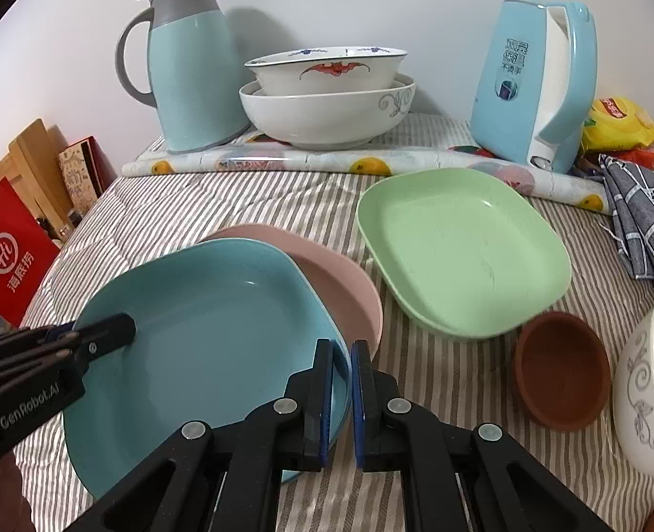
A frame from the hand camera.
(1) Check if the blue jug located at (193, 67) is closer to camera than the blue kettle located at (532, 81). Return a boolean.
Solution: false
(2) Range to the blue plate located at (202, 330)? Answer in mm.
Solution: 159 millimeters
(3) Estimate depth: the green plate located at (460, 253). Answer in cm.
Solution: 20.4 centimeters
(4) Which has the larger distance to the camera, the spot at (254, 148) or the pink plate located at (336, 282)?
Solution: the spot at (254, 148)
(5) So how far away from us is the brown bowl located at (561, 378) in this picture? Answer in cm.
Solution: 12.6 centimeters
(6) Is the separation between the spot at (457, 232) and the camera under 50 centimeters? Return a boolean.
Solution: true
